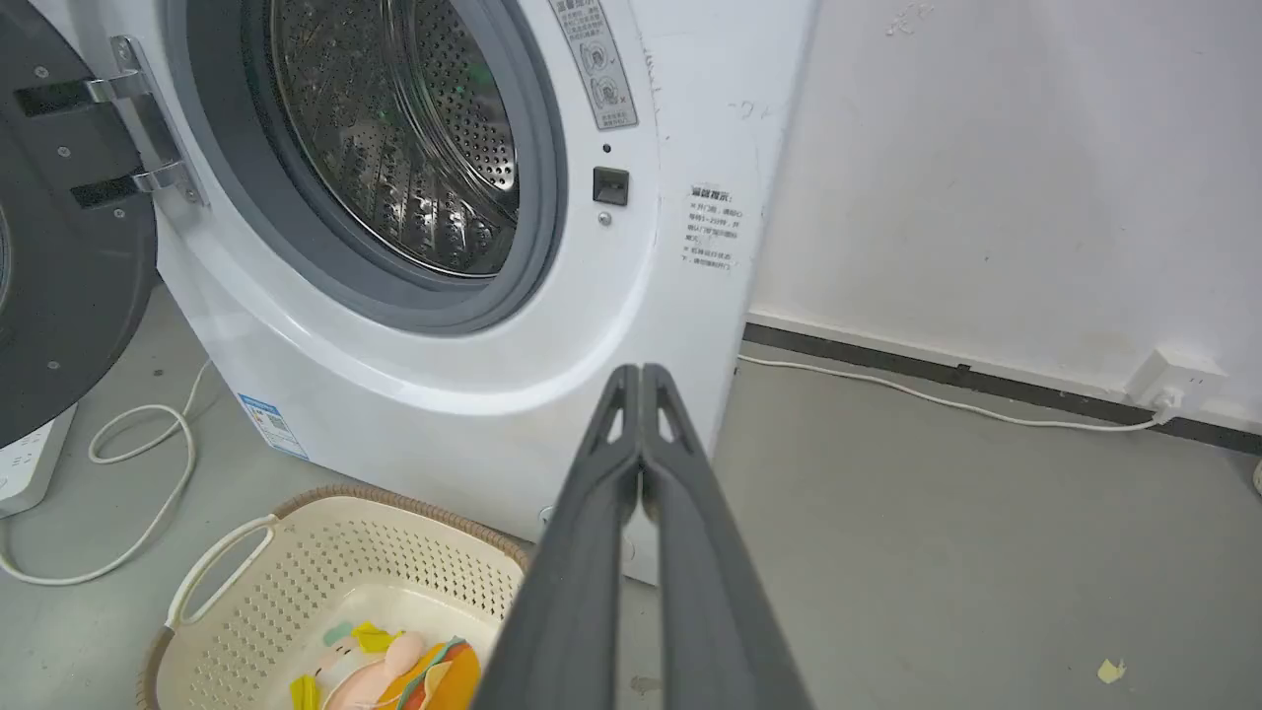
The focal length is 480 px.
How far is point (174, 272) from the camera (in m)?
0.493
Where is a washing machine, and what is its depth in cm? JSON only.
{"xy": [431, 264], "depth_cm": 52.5}
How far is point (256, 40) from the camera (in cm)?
39.7
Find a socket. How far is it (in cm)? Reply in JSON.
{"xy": [1163, 371], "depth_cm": 71.1}
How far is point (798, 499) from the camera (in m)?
0.685
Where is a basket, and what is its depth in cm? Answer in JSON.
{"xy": [366, 555], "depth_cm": 55.2}
